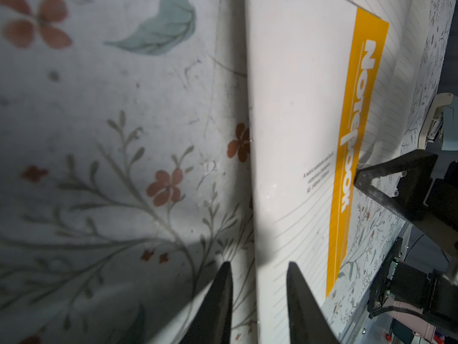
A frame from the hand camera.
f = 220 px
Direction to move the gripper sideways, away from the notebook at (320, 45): left.
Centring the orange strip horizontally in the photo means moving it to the left.
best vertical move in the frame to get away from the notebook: down
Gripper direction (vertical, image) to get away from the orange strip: down.
